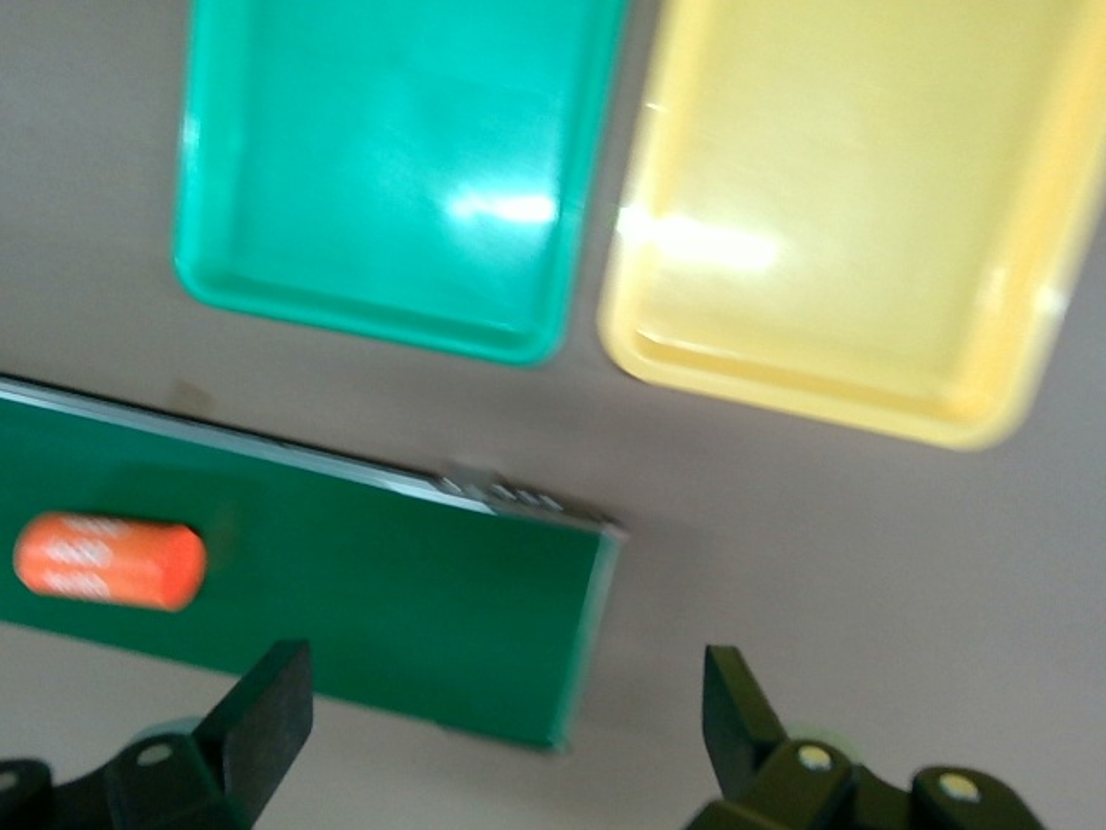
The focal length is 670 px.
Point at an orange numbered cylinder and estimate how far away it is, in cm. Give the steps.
Position in the image: (109, 562)
Edges: (104, 603), (115, 517)
Size in pixels = sqrt((115 - 104)**2 + (603 - 517)**2) = 87 px
Real size ~ 4.8 cm
Distance = focal length * real size / size in pixels = 670 * 4.8 / 87 = 37.0 cm
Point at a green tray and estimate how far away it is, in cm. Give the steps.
Position in the image: (398, 165)
Edges: (181, 149), (589, 184)
Size in pixels = sqrt((589 - 181)**2 + (184 - 149)**2) = 409 px
Real size ~ 25.4 cm
Distance = focal length * real size / size in pixels = 670 * 25.4 / 409 = 41.6 cm
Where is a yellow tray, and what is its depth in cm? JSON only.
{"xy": [864, 191], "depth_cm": 41.6}
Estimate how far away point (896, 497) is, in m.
0.45
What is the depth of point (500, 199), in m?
0.43
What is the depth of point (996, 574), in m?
0.46
